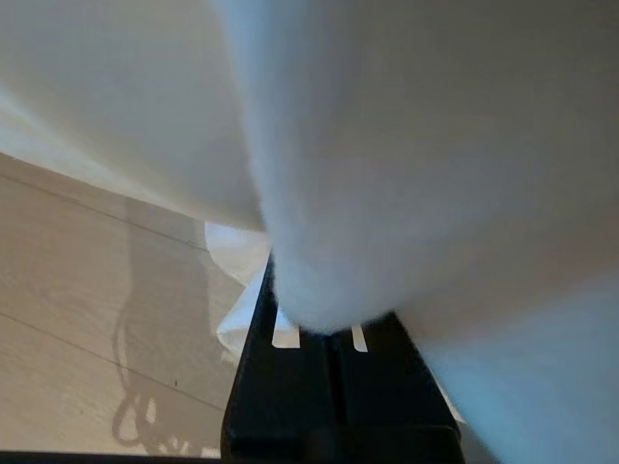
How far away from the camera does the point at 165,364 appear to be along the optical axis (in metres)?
0.637

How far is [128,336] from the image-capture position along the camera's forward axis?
0.645 meters

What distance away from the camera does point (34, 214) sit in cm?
66.0

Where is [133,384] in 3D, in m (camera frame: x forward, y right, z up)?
(0.641, -0.266, -0.231)

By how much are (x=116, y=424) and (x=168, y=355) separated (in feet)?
0.446

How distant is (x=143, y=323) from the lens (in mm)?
643

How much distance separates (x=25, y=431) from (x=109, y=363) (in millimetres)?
184

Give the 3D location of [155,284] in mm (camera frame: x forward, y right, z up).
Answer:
(641, -231, -78)

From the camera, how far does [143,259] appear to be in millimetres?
643

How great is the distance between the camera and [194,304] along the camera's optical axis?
63.4 cm

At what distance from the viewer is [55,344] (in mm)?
658

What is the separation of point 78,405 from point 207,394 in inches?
8.33

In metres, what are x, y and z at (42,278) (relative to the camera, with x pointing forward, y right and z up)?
(0.662, -0.422, -0.074)

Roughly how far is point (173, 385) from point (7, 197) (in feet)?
1.315

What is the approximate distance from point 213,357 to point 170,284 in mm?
124

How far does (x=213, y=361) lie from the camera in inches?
24.78

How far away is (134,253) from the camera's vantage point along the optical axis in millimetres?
644

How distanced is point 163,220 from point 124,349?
205 mm
